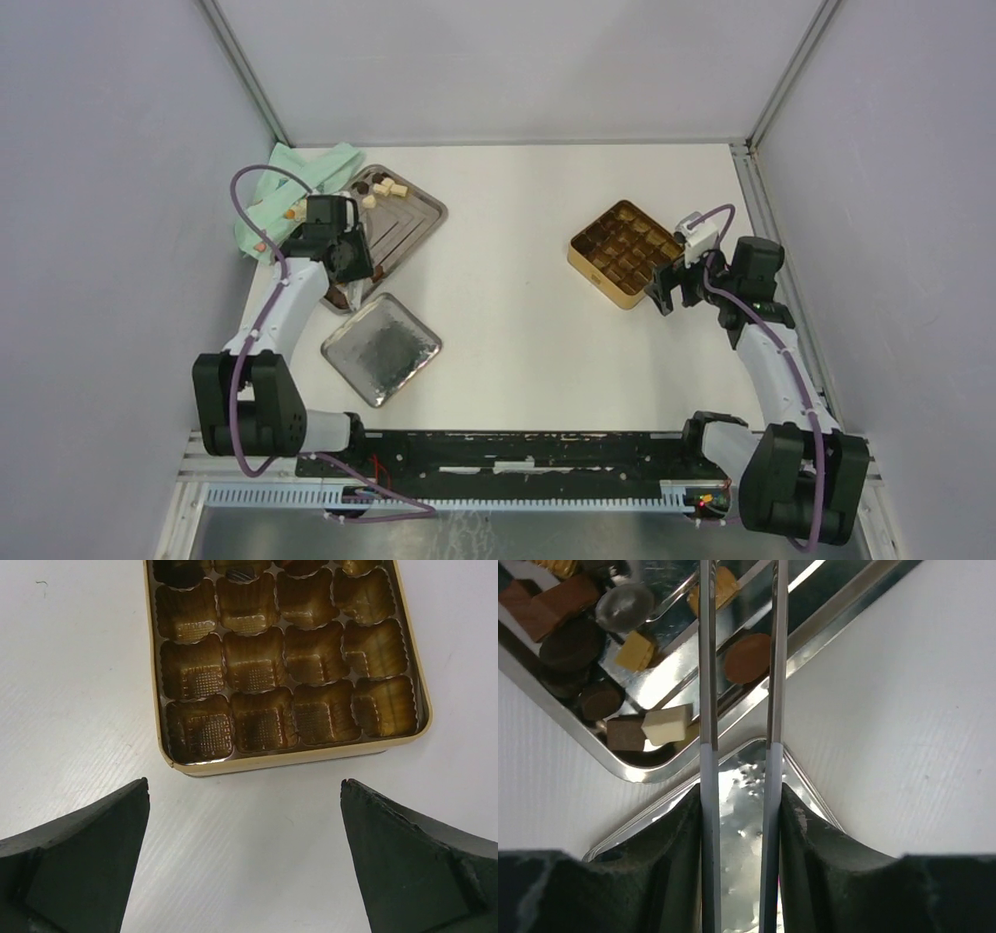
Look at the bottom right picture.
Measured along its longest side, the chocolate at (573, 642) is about 3.7 centimeters.
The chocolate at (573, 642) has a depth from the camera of 19.5 centimeters.
